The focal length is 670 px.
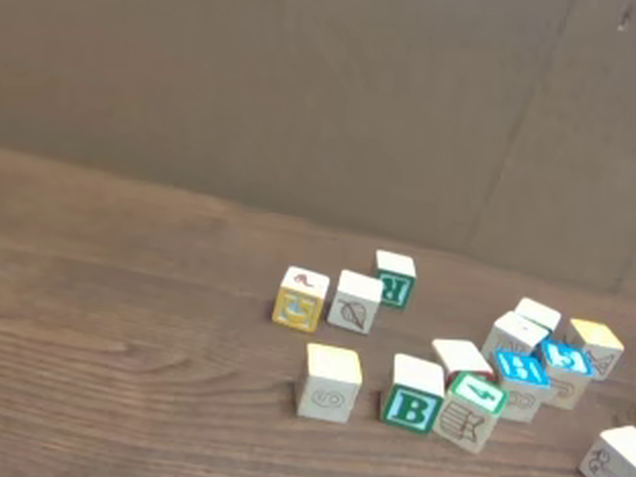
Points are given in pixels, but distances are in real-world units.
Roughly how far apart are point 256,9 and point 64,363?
355 millimetres

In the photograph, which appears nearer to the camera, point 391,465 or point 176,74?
point 391,465

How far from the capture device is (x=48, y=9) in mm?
591

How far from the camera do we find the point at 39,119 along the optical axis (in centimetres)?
63.3

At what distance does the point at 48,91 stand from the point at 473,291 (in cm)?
43.3

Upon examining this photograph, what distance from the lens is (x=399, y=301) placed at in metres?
0.518

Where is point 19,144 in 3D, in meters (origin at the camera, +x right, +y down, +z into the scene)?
(-0.300, -0.095, 0.645)

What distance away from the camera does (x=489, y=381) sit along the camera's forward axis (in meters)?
0.410

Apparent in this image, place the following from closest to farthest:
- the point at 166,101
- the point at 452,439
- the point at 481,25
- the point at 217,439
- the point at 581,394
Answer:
the point at 217,439 < the point at 452,439 < the point at 581,394 < the point at 481,25 < the point at 166,101

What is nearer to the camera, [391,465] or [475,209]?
[391,465]

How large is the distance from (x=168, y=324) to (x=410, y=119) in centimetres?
30.1

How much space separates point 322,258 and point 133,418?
0.260 meters

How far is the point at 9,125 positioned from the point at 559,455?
1.843 feet

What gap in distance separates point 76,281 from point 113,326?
0.185ft

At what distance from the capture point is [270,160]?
0.633m

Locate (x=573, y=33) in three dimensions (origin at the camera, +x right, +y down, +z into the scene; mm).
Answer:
(203, -163, 572)

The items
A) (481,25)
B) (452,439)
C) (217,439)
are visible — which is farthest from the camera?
(481,25)

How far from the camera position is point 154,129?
628 millimetres

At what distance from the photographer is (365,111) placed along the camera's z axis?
0.608 meters

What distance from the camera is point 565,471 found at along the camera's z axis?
39.6cm

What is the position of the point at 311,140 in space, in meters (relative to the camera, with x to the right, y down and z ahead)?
(-0.008, -0.089, 0.621)

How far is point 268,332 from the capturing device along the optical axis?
17.47 inches
